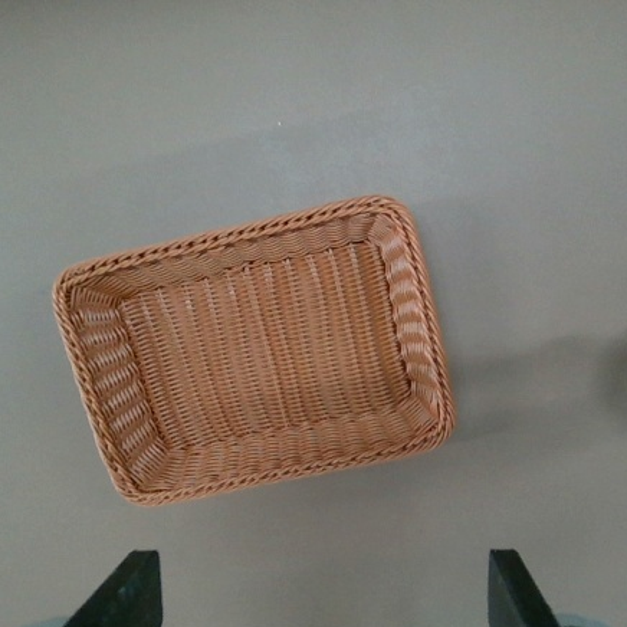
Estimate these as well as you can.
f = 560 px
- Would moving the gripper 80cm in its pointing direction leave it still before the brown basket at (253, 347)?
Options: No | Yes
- No
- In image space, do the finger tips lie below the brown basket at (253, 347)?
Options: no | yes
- yes
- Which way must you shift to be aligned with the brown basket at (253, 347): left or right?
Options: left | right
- left
